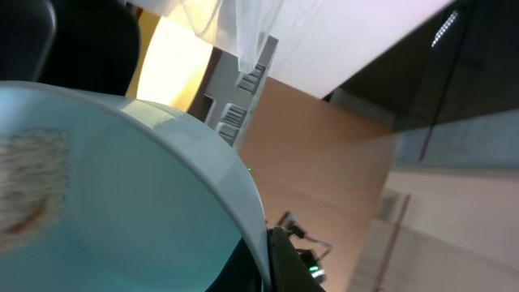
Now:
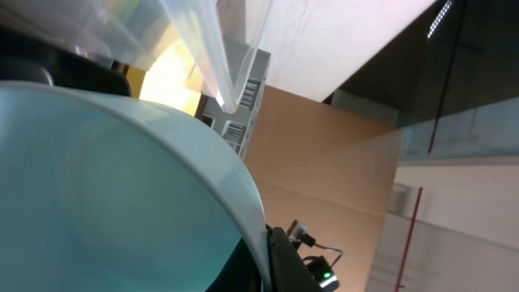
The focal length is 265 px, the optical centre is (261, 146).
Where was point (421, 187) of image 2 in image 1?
[409, 194]
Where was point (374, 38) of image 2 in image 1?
[382, 37]
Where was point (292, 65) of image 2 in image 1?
[296, 58]
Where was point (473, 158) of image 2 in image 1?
[462, 169]
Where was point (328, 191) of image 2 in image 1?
[319, 188]
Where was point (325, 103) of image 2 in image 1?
[325, 100]
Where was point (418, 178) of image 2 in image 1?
[408, 184]
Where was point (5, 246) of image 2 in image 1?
out of view
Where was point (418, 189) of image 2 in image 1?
[405, 195]
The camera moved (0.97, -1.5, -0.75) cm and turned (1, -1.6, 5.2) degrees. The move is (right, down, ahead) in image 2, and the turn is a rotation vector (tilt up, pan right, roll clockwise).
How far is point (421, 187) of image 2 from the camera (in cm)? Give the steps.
Same point in image 1: (409, 194)
Lens distortion: small
Without the rotation = (409, 194) rotated by (-1, 1.6, -5.2) degrees = (423, 185)
Shift in x = 423 - 421 = 2 px, too small to triangulate
Estimated depth: about 207.5 cm
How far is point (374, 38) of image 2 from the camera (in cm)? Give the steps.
Same point in image 1: (382, 37)
Lens distortion: small
Without the rotation = (382, 37) rotated by (-1, 1.6, -5.2) degrees = (380, 30)
Shift in y = 30 - 38 = -8 px, too small to triangulate
Estimated depth: about 62.7 cm
